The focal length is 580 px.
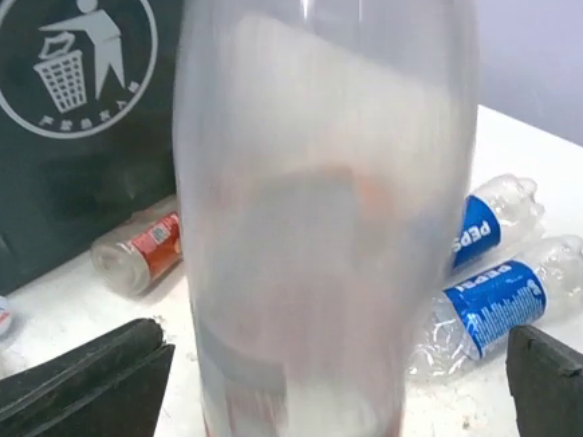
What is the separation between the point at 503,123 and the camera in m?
0.731

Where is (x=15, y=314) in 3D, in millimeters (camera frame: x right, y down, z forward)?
(-232, 82, 510)

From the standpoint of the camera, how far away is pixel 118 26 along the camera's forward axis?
45.3 centimetres

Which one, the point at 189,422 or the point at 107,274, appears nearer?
the point at 189,422

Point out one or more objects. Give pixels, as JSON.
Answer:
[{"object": "blurred bottle", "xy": [318, 275]}]

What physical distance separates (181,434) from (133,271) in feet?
0.468

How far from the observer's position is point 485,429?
1.395ft

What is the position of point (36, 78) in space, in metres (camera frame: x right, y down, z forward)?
(-0.174, -0.095, 0.428)

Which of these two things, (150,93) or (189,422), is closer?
(189,422)

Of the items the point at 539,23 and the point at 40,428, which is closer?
the point at 40,428

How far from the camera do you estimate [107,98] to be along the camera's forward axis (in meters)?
0.480

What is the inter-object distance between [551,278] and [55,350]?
16.48 inches

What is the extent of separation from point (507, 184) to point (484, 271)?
0.118 metres

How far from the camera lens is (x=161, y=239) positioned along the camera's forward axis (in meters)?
0.504

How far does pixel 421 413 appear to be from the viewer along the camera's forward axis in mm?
437

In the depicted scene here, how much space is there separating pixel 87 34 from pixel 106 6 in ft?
0.078

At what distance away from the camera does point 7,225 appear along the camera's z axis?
1.574 ft

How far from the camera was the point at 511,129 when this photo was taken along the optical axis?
0.721m
